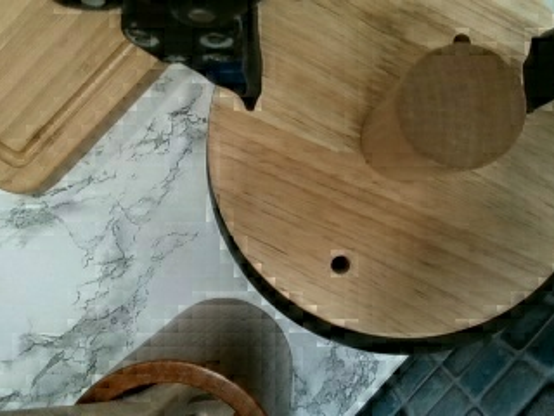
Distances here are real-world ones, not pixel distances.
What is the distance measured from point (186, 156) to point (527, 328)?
8.95 inches

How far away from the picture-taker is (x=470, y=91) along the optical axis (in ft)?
0.387

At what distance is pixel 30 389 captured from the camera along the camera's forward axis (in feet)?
1.175

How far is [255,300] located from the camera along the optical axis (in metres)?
0.351

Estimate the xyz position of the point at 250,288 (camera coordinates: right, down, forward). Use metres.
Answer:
(-0.018, 0.053, 0.351)

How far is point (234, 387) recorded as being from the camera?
20.3 centimetres

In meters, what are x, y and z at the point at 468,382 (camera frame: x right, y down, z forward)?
(0.103, 0.094, 0.287)

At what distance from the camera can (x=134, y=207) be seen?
0.355 metres

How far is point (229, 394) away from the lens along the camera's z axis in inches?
7.98

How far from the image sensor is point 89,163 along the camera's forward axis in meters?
0.356

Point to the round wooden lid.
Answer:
(400, 215)

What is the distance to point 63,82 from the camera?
0.337 metres

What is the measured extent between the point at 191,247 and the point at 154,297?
0.041m

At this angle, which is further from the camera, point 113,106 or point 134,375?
point 113,106

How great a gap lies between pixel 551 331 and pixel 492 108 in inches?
7.19

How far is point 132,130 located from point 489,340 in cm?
25.5

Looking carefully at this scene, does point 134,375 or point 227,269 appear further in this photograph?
point 227,269
